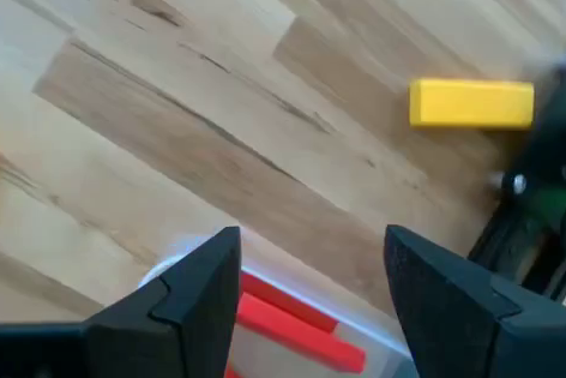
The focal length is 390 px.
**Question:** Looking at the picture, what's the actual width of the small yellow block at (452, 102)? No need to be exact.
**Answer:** 3 cm

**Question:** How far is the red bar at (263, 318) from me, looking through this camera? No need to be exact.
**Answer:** 25 cm

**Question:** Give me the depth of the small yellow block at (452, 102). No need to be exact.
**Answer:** 27 cm

